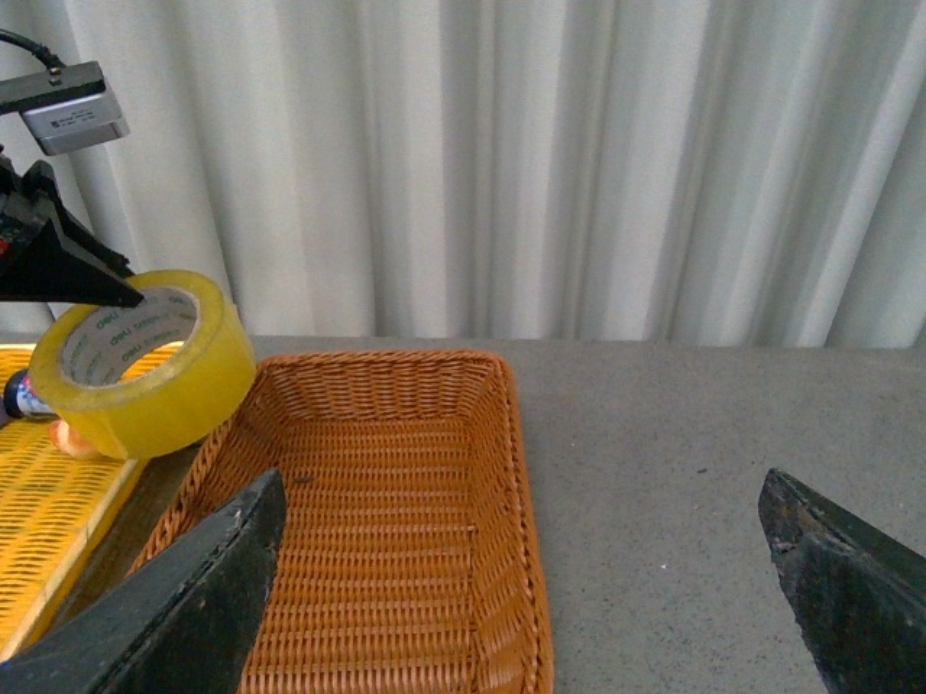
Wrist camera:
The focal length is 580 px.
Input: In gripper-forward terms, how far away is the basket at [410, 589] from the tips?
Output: 18.1 cm
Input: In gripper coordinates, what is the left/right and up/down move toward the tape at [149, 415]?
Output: 17.6 cm left, 11.1 cm down
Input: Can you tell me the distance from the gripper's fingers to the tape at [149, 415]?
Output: 26.9 cm
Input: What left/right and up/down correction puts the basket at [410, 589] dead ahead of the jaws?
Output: 4.5 cm left, 26.3 cm down
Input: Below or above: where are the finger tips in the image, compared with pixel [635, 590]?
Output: above
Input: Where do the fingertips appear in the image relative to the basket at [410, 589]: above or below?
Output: above
